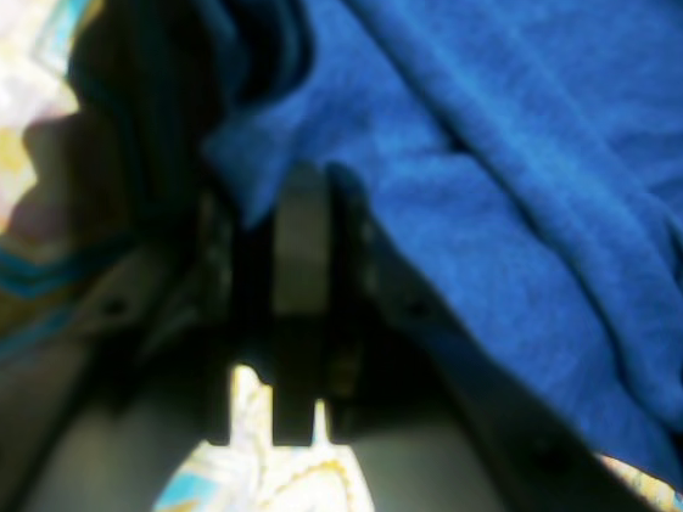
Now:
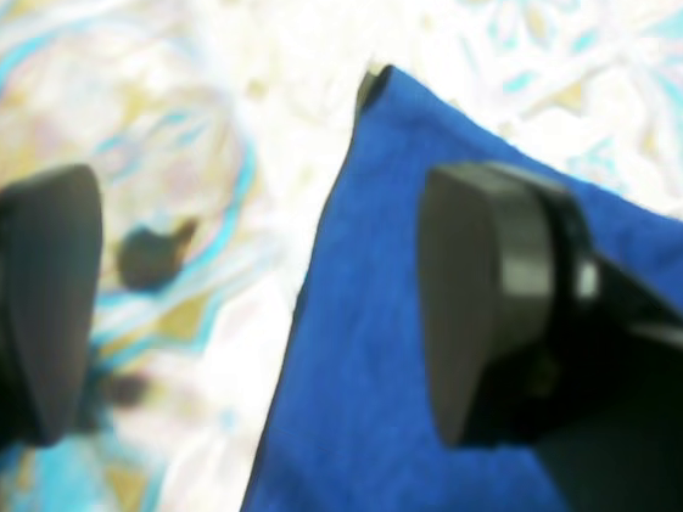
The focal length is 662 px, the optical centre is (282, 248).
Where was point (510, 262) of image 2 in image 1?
moved
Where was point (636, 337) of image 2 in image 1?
on the gripper
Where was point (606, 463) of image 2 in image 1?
on the gripper
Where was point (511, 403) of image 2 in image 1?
on the gripper
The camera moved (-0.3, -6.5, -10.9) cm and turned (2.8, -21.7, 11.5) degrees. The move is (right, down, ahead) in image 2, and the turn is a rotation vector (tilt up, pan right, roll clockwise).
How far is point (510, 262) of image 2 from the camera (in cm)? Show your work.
Same point in image 1: it moved, so can't triangulate
Estimated depth ≈ 7.7 cm
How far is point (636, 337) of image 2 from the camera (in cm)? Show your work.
Same point in image 1: it moves with the camera, so can't triangulate
Estimated depth ≈ 7.2 cm
